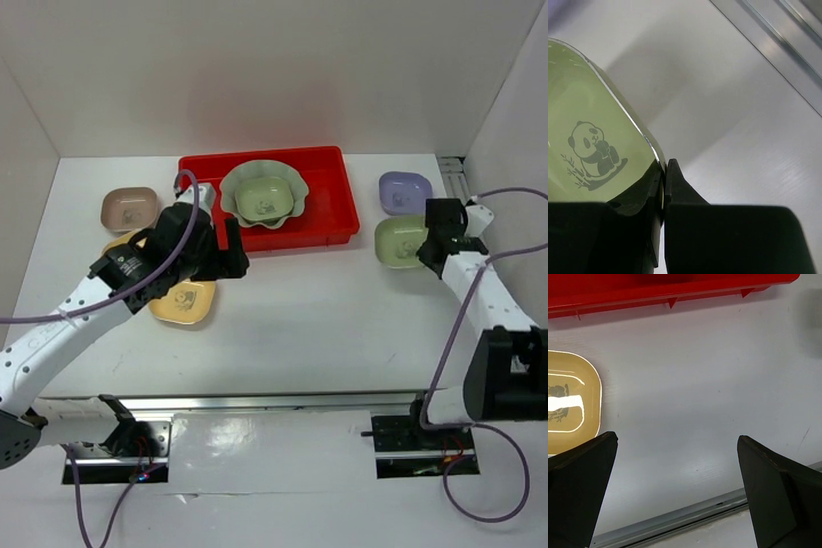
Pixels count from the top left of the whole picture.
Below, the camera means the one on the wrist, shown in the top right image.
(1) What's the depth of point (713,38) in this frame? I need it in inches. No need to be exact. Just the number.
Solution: 10
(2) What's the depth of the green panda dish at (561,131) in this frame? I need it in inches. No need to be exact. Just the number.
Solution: 7
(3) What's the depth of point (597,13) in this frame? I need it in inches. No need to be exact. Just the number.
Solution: 10
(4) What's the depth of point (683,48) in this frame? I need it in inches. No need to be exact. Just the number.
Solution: 10
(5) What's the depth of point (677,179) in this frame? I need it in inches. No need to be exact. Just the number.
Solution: 4
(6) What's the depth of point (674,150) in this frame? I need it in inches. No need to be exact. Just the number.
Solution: 10
